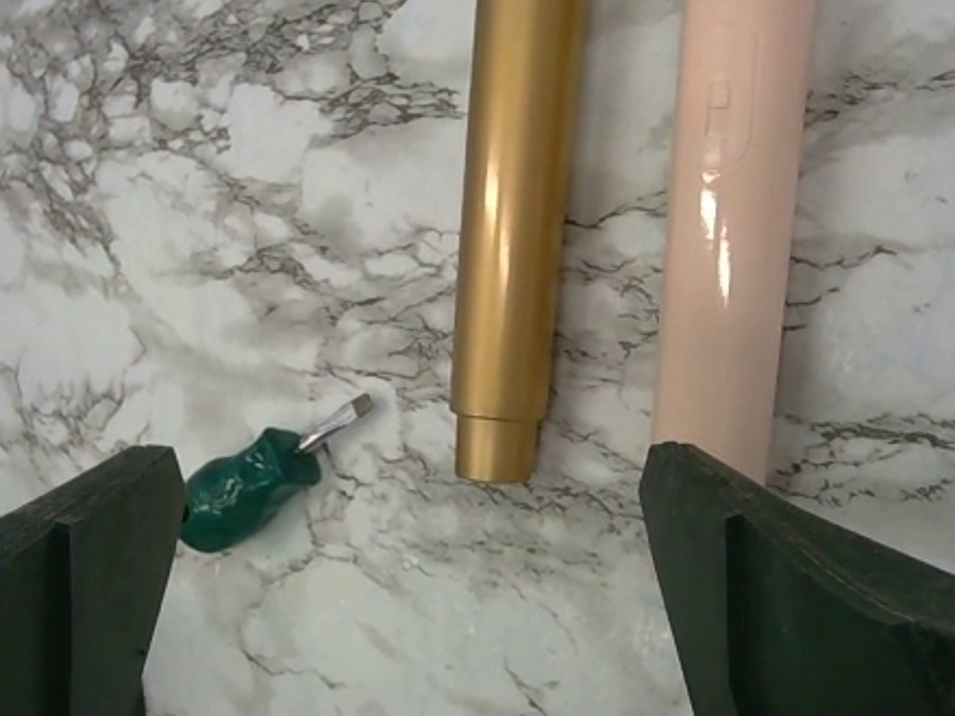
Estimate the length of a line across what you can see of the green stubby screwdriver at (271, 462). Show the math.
Actual size ≈ 2.6 cm
Opposite edges: (257, 438), (292, 496)
Apparent size = √((292 - 257)² + (496 - 438)²) = 68 px
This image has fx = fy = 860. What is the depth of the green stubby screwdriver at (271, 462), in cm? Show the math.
Distance from the camera = focal length · actual size / apparent size = 860 · 2.6 / 68 = 32.9 cm
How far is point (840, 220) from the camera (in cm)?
23.5
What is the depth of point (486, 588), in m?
0.290
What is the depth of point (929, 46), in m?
0.225
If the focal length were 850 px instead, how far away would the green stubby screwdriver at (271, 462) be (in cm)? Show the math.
Distance from the camera = focal length · actual size / apparent size = 850 · 2.6 / 68 = 32.5 cm
